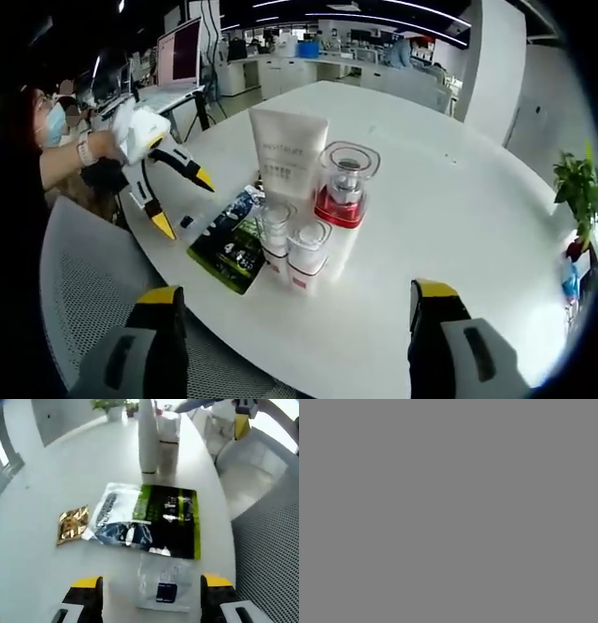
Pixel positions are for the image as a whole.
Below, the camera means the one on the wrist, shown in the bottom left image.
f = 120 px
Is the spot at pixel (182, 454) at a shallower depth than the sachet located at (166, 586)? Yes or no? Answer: no
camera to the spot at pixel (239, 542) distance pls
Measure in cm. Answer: 15.0
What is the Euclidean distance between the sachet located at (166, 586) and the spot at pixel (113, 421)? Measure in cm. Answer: 104.6
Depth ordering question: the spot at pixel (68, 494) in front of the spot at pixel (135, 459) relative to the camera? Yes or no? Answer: yes
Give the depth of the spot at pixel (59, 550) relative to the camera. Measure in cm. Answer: 14.4
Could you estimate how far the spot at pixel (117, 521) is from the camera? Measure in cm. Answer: 17.1
